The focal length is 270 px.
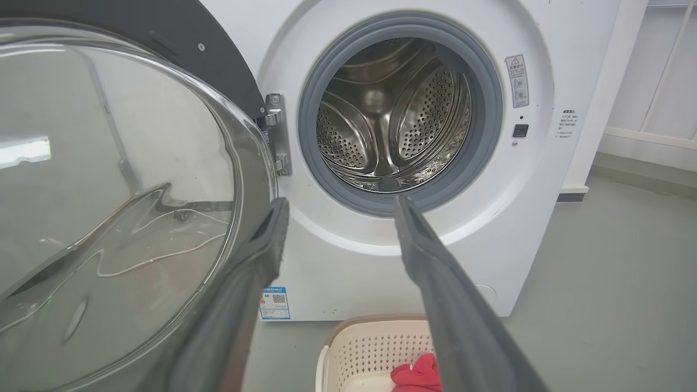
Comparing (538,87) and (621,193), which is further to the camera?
(621,193)

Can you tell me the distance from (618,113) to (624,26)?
0.68m

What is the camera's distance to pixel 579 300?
2.328 feet

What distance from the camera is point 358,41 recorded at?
396 mm

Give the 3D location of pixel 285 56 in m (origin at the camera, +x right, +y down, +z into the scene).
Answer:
(-0.095, -0.204, 0.409)

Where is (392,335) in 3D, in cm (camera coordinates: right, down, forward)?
(9.3, 29.5, 52.9)

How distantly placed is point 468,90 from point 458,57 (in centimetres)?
7.2

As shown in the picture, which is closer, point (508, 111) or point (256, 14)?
point (256, 14)

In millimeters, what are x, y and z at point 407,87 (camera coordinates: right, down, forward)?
(180, -298, 784)

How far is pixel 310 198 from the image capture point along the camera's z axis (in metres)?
0.52

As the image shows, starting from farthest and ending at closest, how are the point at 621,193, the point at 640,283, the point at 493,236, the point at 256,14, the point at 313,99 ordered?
1. the point at 621,193
2. the point at 640,283
3. the point at 493,236
4. the point at 313,99
5. the point at 256,14

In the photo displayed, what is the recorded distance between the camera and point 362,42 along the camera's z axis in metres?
0.40

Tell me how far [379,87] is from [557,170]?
0.51 m

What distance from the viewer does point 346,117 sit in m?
0.82

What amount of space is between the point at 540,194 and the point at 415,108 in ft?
1.43

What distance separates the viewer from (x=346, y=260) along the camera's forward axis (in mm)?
557

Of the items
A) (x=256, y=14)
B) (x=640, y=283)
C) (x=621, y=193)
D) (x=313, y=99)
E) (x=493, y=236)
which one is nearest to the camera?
(x=256, y=14)

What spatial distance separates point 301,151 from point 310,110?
2.94 inches

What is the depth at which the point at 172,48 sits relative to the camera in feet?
0.83

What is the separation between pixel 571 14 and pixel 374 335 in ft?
2.06

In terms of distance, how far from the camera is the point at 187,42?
10.41 inches

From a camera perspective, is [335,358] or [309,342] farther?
[309,342]

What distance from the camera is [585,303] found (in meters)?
0.70
